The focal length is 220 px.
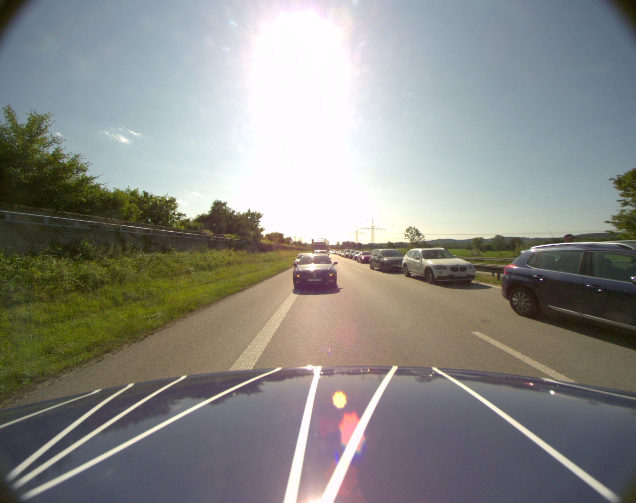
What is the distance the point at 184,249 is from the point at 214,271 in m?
2.37

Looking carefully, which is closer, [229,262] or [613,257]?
[613,257]

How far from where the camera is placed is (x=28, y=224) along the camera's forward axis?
672cm

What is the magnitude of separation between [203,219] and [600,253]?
25.5 metres

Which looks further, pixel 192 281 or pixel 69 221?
pixel 192 281

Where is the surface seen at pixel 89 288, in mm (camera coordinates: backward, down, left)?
(-6948, 1151, 7021)

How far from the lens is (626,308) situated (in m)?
3.12

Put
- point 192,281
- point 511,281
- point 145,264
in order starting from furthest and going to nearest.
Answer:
point 192,281 → point 145,264 → point 511,281

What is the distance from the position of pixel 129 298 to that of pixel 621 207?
3348cm

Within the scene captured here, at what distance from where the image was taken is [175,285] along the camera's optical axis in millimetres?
9881

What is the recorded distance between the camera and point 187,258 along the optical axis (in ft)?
42.7

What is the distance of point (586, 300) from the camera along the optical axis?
3608 millimetres

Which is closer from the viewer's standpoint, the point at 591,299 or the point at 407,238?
the point at 591,299

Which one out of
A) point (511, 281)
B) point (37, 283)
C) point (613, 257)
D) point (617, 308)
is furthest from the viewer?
point (37, 283)

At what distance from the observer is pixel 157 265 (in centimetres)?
1048

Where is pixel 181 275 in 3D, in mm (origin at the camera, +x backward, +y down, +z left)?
(-11259, 1190, 6824)

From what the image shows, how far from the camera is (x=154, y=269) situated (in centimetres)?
995

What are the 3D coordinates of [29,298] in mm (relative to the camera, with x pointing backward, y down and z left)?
(-5606, 1152, 7164)

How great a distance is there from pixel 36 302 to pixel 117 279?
2.35 m

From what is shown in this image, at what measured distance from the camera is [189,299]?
8397 millimetres

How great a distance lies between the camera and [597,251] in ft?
14.5

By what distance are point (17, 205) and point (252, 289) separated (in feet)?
26.4

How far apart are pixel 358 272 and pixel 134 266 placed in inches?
498
